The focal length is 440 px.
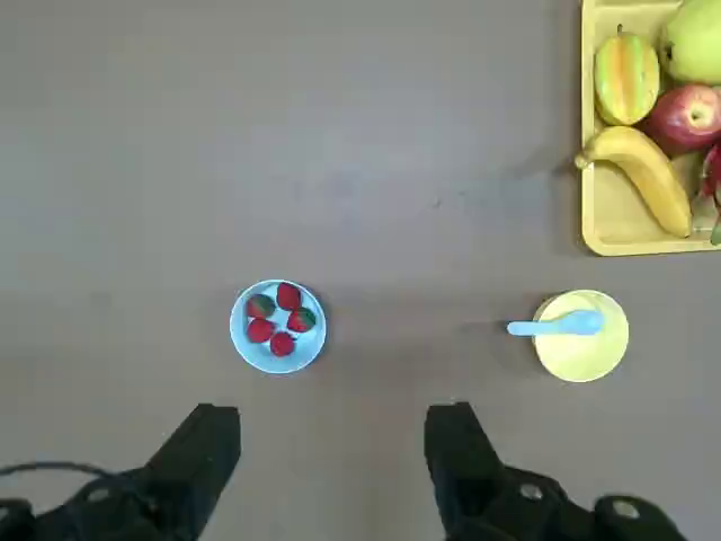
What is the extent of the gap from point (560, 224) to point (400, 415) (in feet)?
1.10

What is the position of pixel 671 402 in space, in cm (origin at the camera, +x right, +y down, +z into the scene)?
(43.1, 17.9, 60.4)

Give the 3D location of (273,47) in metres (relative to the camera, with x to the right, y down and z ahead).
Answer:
(-0.114, -0.285, 0.543)

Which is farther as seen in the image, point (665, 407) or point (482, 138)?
point (665, 407)

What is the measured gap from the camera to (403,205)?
56.8 cm

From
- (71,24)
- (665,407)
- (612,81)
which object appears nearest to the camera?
(612,81)

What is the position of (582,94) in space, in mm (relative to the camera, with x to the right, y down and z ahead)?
(266, -220, 525)

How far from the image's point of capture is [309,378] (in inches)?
23.51

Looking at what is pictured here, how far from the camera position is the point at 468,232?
0.57 meters

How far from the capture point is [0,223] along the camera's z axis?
22.43 inches

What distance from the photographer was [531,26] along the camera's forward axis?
21.31 inches

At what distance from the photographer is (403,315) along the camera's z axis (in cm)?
58.7

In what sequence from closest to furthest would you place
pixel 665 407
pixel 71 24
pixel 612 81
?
pixel 612 81
pixel 71 24
pixel 665 407

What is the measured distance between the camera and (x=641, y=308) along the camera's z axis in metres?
0.59

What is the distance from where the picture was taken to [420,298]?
1.915ft

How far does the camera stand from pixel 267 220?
1.870 feet

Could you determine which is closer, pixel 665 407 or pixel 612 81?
pixel 612 81

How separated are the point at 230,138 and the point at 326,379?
342 mm

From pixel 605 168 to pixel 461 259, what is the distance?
0.717ft

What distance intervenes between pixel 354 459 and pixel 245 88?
51.9 centimetres

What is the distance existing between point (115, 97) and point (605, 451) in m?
0.81

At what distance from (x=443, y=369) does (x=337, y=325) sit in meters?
0.16

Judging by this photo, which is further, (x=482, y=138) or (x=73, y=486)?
(x=73, y=486)
